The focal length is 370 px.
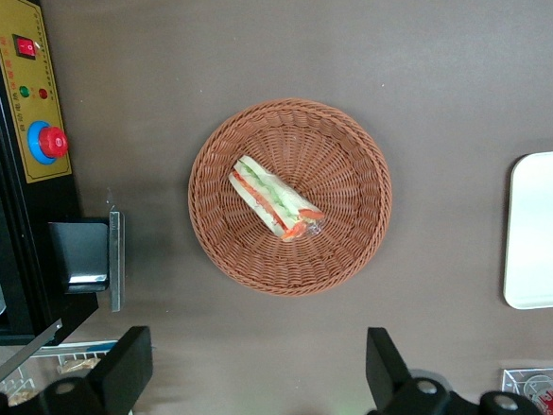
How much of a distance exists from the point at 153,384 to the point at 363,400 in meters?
0.400

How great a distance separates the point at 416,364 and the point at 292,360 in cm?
22.6

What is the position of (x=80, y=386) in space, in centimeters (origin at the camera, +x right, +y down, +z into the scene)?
(-5.7, 5.2, 10.7)

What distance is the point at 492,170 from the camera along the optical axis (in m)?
0.552

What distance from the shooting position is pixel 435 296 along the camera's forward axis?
2.012ft

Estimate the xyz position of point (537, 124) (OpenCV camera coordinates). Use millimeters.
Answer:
(388, -124, 531)

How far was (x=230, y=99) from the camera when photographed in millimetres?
549

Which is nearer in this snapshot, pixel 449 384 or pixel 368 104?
pixel 368 104

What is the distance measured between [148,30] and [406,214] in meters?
0.473

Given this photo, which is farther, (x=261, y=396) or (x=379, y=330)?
(x=261, y=396)

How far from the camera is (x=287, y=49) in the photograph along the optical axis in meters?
0.526

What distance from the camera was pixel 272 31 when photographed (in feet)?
1.711

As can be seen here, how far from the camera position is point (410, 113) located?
53.8 centimetres

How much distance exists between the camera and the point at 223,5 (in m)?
0.517

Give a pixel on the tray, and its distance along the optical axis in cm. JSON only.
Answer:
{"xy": [551, 231], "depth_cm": 56.8}

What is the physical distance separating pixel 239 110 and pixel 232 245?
0.681 ft

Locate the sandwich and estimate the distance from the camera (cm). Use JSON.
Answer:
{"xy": [274, 200], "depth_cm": 47.9}

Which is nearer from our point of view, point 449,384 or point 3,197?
point 3,197

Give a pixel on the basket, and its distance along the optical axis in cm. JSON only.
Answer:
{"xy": [352, 154], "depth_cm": 53.7}

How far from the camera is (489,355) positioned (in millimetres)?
638
